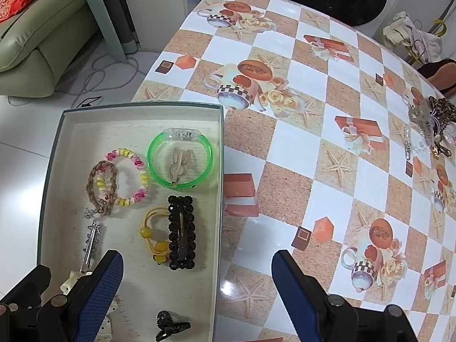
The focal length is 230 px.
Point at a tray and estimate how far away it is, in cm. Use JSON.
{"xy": [89, 133], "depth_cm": 29.0}
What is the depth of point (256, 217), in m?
0.263
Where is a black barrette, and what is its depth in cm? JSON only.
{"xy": [166, 324], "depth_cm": 22.4}
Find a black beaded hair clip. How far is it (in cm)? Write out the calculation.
Location: (183, 246)
Edge pixels: (181, 196), (182, 268)
Size in pixels = √((182 - 181)² + (268 - 196)²) = 72 px
True size ≈ 8.0 cm
Distance from the camera = focal length · true size / size in pixels = 230 · 8.0 / 72 = 25.6 cm
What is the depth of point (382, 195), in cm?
26.0
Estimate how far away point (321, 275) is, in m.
0.244
